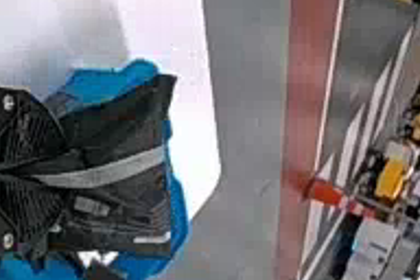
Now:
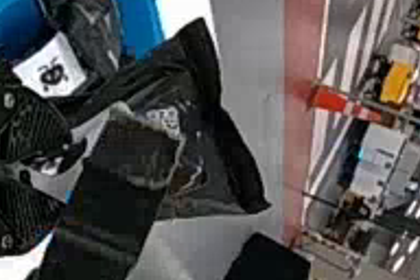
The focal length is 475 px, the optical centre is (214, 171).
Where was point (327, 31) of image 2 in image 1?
[325, 126]
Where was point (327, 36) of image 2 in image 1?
[325, 130]
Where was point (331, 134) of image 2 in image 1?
[325, 226]
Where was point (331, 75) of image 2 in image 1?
[327, 168]
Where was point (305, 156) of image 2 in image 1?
[298, 247]
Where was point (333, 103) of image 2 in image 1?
[328, 197]
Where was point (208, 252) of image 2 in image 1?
out of view
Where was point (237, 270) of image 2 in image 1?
out of view
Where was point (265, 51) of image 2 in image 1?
[265, 143]
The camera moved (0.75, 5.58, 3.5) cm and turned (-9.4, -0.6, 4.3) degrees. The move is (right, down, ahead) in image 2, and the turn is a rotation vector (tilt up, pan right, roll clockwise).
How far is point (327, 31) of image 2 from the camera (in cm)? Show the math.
Match in image 1: (325, 126)
Lens distortion: small
Corrected for the turn = (325, 126) rotated by (9.4, 0.6, -4.3) degrees = (327, 36)
Disparity in y = 36 - 31 = 5 px, too small to triangulate
Estimated depth ≈ 457.4 cm
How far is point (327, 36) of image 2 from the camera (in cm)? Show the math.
Match in image 1: (325, 130)
Lens distortion: small
Corrected for the turn = (325, 130) rotated by (9.4, 0.6, -4.3) degrees = (327, 41)
Disparity in y = 41 - 36 = 5 px, too small to triangulate
Estimated depth ≈ 462.4 cm
